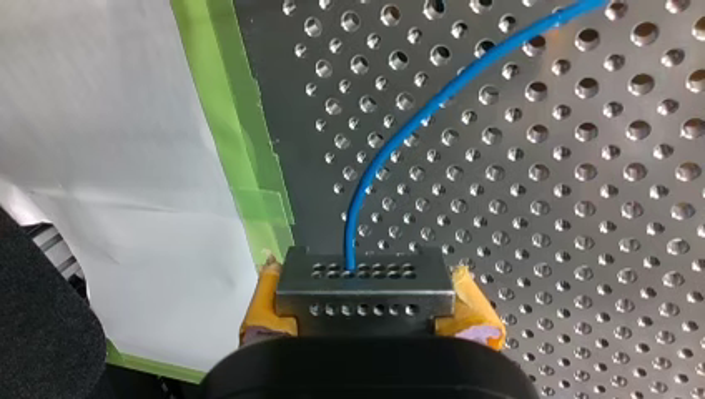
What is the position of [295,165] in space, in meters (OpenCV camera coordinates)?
(-0.035, -0.029, 0.296)

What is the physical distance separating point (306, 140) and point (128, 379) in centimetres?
75.7

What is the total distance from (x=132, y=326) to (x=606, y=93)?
479mm

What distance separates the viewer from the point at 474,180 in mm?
256

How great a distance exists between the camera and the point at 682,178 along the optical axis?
217mm

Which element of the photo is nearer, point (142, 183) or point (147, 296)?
point (142, 183)

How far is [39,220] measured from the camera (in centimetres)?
49.5

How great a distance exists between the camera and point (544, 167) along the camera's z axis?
240 millimetres

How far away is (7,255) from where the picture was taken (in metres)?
0.489

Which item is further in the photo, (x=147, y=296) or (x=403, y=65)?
(x=147, y=296)

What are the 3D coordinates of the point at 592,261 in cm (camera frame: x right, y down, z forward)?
(12.2, 2.5, 25.7)

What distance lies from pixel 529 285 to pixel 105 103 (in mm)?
296

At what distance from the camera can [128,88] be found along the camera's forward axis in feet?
1.054

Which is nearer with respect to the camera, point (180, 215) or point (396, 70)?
point (396, 70)

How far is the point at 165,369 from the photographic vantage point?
0.534m

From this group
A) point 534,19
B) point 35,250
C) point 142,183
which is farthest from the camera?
point 35,250

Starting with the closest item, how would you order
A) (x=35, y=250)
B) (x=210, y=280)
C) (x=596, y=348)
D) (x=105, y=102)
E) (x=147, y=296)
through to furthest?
(x=596, y=348)
(x=105, y=102)
(x=210, y=280)
(x=147, y=296)
(x=35, y=250)

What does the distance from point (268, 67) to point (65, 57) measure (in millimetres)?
159

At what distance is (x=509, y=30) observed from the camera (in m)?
0.210

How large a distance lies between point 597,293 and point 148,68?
0.286m

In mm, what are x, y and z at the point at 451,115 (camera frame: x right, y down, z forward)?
(46, -47, 241)

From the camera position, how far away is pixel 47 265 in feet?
1.688

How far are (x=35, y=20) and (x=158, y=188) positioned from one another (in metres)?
0.130
